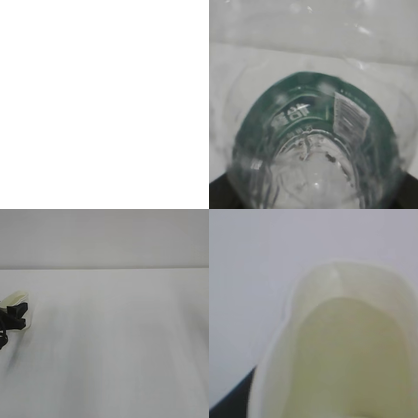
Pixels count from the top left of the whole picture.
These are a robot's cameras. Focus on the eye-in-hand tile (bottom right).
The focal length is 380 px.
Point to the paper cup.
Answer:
(351, 371)

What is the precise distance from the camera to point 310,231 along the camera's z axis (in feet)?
1.073

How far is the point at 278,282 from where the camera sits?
0.908 ft

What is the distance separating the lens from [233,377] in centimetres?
21.6

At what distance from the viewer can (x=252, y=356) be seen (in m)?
0.226

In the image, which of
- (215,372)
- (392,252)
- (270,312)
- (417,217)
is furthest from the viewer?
(417,217)

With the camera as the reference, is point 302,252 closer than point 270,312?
No

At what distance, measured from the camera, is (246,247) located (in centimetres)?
31.4

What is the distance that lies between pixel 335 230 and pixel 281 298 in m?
0.097

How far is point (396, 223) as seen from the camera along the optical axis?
1.080 ft

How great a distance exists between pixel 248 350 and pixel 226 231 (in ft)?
0.471

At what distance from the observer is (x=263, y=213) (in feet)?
1.163

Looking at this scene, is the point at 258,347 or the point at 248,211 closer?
the point at 258,347

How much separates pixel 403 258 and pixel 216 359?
155 millimetres

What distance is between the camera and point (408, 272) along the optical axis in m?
0.276

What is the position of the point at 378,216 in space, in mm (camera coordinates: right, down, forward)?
(59, -89, 340)

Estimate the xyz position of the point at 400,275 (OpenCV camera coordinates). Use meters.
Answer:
(0.062, -0.027, 0.268)
